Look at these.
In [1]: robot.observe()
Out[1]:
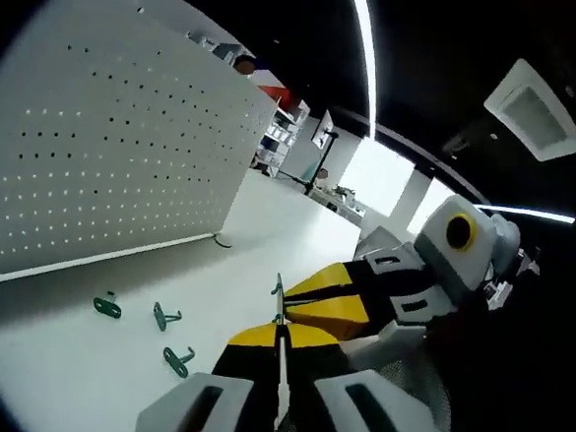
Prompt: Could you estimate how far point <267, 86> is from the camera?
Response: 381 centimeters.

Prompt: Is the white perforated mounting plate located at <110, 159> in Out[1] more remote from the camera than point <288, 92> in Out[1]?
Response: No.

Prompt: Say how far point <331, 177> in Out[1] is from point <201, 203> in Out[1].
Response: 530 centimeters.

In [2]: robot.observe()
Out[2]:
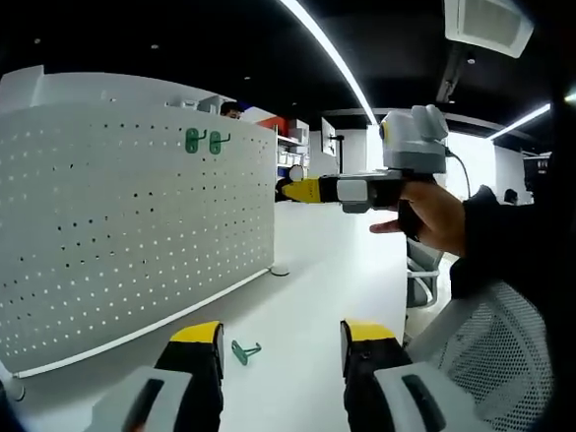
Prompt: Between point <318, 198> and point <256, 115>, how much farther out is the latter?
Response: 394 centimeters.

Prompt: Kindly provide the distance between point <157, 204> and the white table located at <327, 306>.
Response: 36 centimeters.

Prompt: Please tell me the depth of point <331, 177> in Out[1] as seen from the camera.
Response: 545 centimeters.

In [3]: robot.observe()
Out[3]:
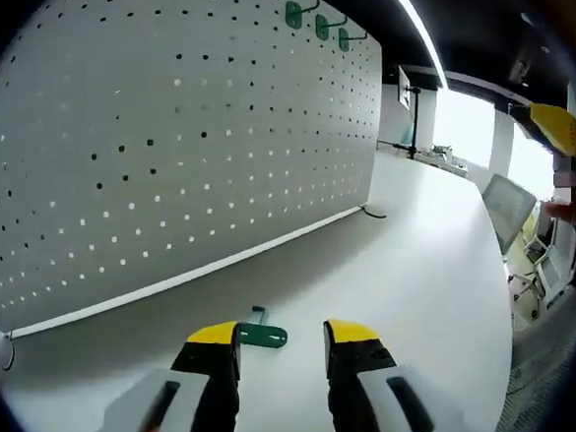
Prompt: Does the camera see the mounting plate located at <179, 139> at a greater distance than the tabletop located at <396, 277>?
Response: No.

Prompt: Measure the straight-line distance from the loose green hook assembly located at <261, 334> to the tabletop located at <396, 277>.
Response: 19 centimeters.

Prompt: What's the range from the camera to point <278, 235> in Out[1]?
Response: 75 centimeters.

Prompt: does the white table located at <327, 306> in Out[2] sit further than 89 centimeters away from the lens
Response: No.

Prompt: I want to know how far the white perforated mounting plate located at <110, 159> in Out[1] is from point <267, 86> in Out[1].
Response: 451 centimeters.

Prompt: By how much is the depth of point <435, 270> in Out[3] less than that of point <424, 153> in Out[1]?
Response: 389 centimeters.

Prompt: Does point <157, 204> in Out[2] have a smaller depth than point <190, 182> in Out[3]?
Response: No.

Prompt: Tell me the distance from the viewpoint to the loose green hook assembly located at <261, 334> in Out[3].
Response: 14 centimeters.

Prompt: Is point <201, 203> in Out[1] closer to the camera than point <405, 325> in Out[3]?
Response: No.

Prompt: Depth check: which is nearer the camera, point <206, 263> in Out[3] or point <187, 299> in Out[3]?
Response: Point <187, 299> in Out[3].

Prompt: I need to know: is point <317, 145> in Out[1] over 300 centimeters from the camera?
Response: No.

